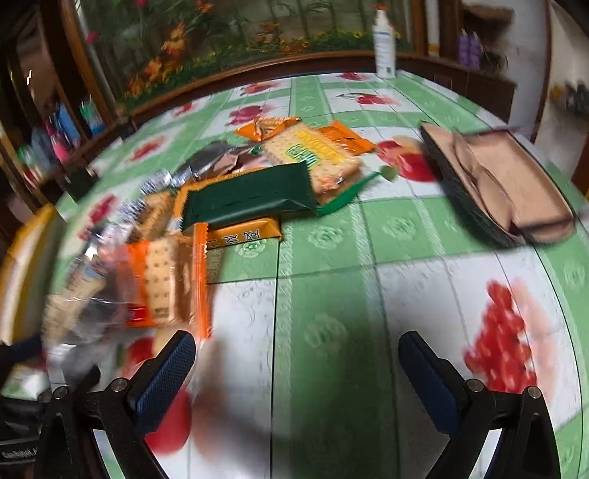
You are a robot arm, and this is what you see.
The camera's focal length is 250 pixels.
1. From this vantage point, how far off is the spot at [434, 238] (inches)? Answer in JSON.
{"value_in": 5.7}
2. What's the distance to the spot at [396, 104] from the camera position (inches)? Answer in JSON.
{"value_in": 12.4}
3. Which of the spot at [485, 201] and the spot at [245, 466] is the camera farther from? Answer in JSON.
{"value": "spot at [485, 201]"}
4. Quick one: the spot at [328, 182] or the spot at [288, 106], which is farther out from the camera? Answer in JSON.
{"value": "spot at [288, 106]"}
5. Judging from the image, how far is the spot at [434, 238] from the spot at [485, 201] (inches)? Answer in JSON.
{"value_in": 2.1}
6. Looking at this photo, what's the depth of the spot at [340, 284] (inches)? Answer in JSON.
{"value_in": 5.4}
